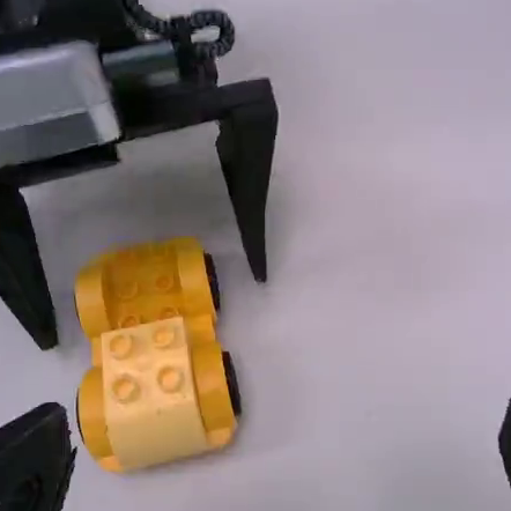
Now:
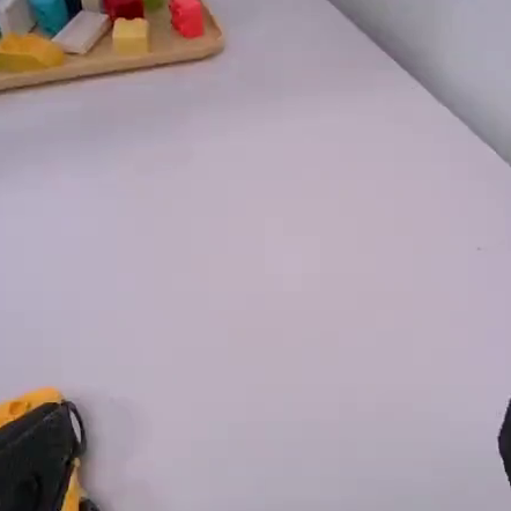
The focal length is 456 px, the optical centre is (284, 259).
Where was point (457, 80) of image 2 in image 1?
out of view
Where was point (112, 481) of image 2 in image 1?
[243, 344]
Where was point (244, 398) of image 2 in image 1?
[384, 287]
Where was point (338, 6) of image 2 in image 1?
out of view
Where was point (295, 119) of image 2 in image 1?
out of view
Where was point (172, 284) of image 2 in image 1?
[311, 160]
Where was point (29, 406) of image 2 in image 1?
[169, 254]
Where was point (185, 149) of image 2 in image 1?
[330, 19]
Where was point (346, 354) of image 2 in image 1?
[500, 260]
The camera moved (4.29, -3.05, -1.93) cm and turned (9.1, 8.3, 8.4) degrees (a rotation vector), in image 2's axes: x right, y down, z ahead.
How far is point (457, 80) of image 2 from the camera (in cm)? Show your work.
Same point in image 1: out of view, so can't triangulate
Depth by eye ≈ 44.1 cm
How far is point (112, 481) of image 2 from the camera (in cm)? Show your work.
Same point in image 1: (243, 344)
Lens distortion: small
Without the rotation = (243, 344) rotated by (-9.1, -8.3, -8.4) degrees = (191, 435)
Parallax in x = 191 - 112 = 79 px
Pixels from centre = 191 - 284 = -93 px
Depth = (focal length · move right - pixels from centre · move ahead) / parallax = (456 · 4.29 - (-93) · (-1.93)) / 79 = (1956.24 - 179.49) / 79 = 1776.75 / 79 = 22.5 cm
